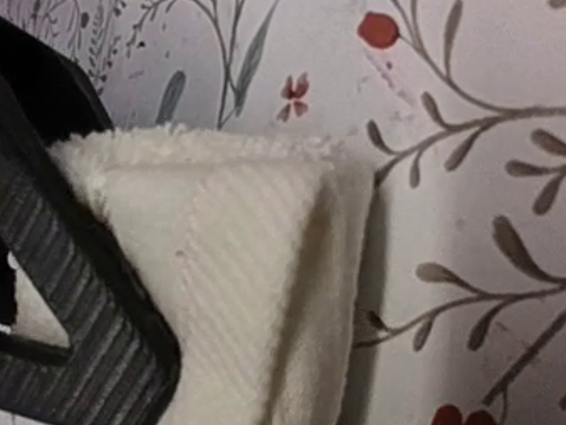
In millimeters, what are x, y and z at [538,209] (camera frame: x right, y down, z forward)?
(39, -1, 81)

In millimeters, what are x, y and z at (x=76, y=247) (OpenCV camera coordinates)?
(-27, 5, 71)

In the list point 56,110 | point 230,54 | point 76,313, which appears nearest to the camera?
point 76,313

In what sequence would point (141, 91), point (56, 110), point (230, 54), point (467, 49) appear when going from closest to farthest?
point (467, 49) < point (56, 110) < point (230, 54) < point (141, 91)

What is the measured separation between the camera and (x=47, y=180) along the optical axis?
71 mm

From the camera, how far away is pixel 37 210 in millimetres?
71

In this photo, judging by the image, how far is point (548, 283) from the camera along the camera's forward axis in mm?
78

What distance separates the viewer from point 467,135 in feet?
0.300

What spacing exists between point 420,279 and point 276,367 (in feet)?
0.105

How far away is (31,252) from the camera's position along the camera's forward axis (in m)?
0.071

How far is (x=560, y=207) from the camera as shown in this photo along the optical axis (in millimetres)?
78

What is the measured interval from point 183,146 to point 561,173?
60 mm

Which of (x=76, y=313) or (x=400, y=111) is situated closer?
(x=76, y=313)

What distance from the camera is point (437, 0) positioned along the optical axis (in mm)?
98

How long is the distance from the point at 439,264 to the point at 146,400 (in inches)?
2.03

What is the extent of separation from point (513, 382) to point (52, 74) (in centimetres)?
11.2

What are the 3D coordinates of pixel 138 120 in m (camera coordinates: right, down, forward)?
(-0.046, -0.030, 0.179)

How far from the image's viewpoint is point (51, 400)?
7.3 centimetres

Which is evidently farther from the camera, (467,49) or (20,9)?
(20,9)

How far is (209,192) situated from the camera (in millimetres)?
80

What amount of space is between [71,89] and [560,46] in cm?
9.9

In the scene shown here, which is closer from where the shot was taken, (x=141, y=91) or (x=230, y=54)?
(x=230, y=54)

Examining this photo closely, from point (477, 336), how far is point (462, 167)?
0.027 metres
